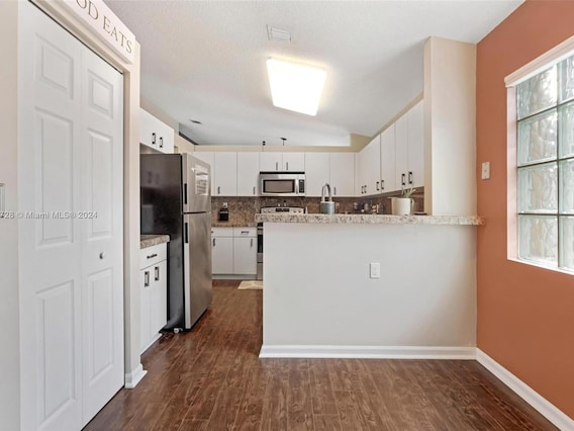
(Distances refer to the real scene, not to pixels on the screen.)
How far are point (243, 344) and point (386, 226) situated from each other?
58.3 inches

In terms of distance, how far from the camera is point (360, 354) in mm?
2276

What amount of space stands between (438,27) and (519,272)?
1.68 meters

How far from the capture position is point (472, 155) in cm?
226

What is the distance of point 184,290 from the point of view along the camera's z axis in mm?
2800

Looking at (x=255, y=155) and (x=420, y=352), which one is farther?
(x=255, y=155)

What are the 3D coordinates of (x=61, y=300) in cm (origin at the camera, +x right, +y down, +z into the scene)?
(-101, 38, 139)

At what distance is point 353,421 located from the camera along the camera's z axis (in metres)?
1.58

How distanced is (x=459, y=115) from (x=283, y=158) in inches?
129

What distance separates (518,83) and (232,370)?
2580 mm

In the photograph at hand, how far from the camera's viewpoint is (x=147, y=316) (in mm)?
2397

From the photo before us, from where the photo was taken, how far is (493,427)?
1532 mm

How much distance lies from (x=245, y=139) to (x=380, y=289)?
4.14 metres

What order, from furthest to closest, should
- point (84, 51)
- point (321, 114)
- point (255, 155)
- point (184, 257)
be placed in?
point (255, 155) > point (321, 114) > point (184, 257) > point (84, 51)

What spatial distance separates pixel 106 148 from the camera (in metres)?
1.71

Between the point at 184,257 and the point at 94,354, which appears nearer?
the point at 94,354

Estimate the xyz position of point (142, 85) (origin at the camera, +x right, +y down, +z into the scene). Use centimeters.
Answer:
(-172, -155, 372)

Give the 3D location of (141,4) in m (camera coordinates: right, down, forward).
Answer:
(-1.01, -1.47, 2.17)

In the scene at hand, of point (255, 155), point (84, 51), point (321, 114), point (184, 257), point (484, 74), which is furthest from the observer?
point (255, 155)

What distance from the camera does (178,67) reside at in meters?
3.12

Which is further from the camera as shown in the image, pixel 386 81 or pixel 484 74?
pixel 386 81

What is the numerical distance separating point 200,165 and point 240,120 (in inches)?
68.7

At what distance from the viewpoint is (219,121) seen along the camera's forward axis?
15.8 feet
